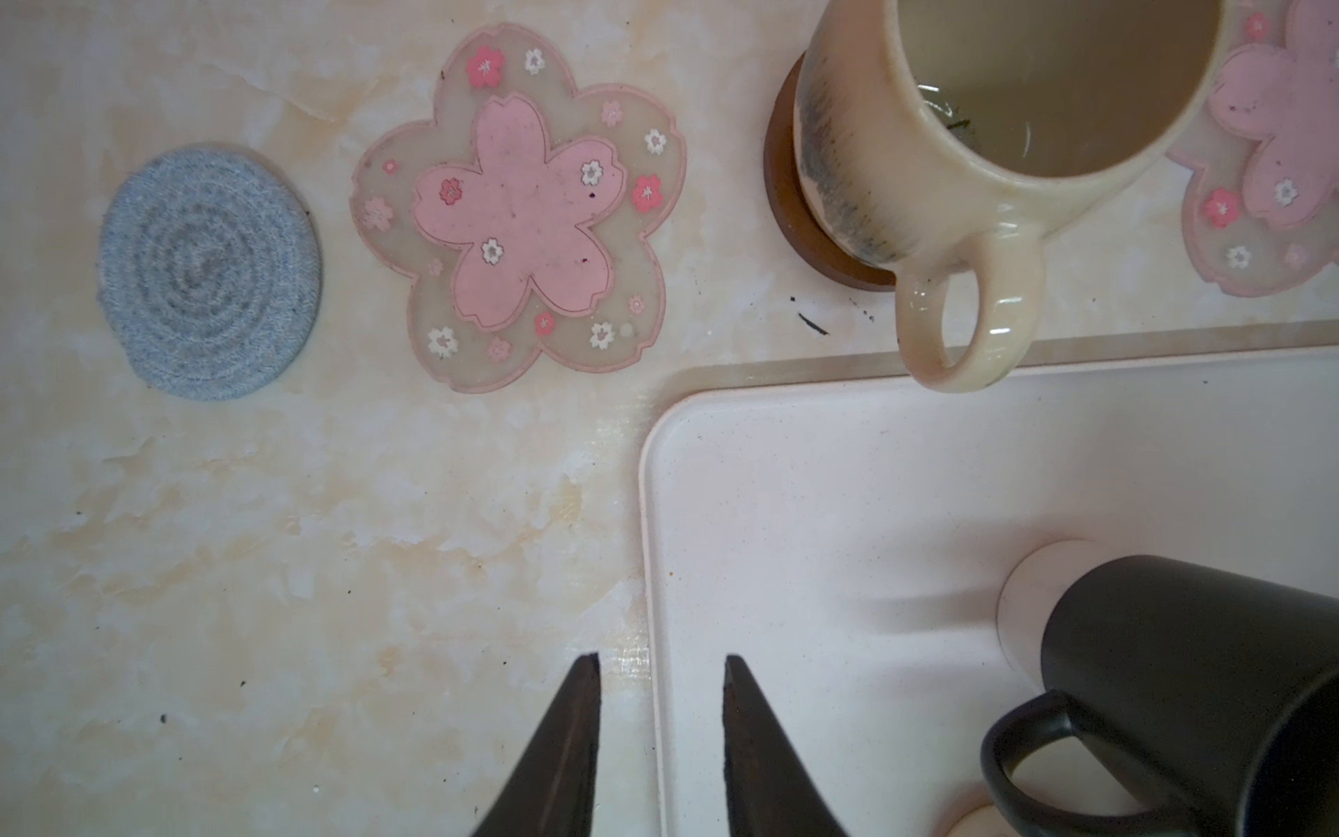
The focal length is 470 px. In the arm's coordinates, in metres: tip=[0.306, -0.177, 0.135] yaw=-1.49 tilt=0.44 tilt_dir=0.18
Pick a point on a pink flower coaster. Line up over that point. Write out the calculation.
Pink flower coaster: at (518, 217)
Spot straight below the gripper: (667, 522)
Gap right in the picture ≈ -0.069 m
Gap up in the picture ≈ 0.131 m
Picture right, in the arm's axes = (cos(yaw), sin(yaw)) = (cos(-1.49), sin(-1.49)) = (0.081, -0.997)
Picture up, in the arm's axes = (-sin(yaw), cos(yaw)) = (0.997, 0.081)
Move = gap right · picture right + gap up · picture up = -0.069 · (0.081, -0.997) + 0.131 · (0.997, 0.081) = (0.125, 0.079) m
Goal = tip + move = (0.306, -0.177) + (0.125, 0.079) = (0.431, -0.098) m
Length of the move = √(0.125² + 0.079²) = 0.148 m
Lined up to begin with (within 0.02 m)? 0.148 ≥ 0.02, so no
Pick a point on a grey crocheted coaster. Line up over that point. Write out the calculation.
Grey crocheted coaster: at (208, 273)
Spot straight below the gripper: (667, 522)
Gap right in the picture ≈ -0.213 m
Gap up in the picture ≈ 0.108 m
Picture right, in the arm's axes = (cos(yaw), sin(yaw)) = (cos(-1.49), sin(-1.49)) = (0.081, -0.997)
Picture up, in the arm's axes = (-sin(yaw), cos(yaw)) = (0.997, 0.081)
Move = gap right · picture right + gap up · picture up = -0.213 · (0.081, -0.997) + 0.108 · (0.997, 0.081) = (0.090, 0.221) m
Goal = tip + move = (0.306, -0.177) + (0.090, 0.221) = (0.396, 0.044) m
Length of the move = √(0.090² + 0.221²) = 0.239 m
Lined up to begin with (within 0.02 m)? 0.239 ≥ 0.02, so no
